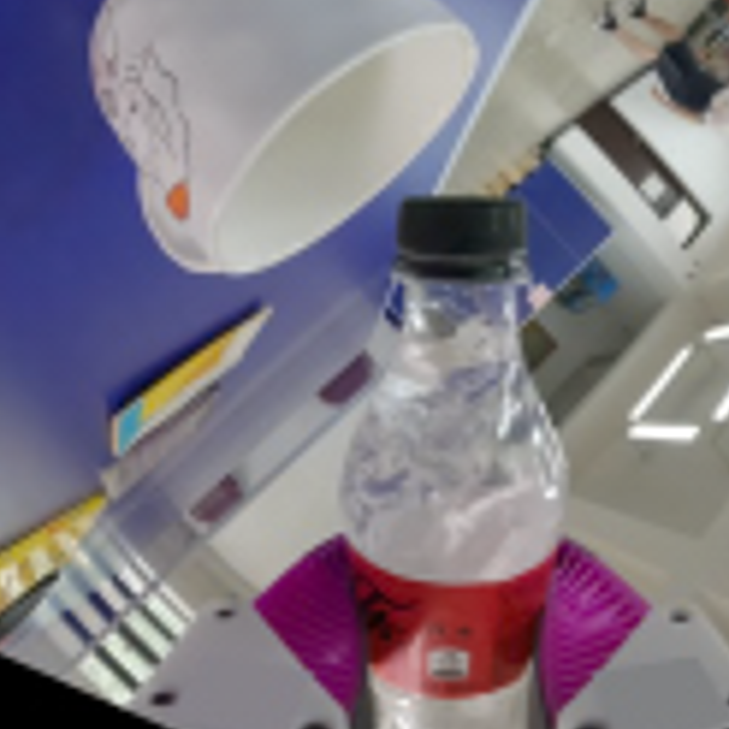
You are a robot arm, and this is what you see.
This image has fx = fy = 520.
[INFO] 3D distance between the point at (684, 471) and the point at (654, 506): 1.6 feet
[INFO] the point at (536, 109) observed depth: 14.9 feet
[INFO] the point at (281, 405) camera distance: 4.2 feet
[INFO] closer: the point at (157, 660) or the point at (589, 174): The point at (157, 660)
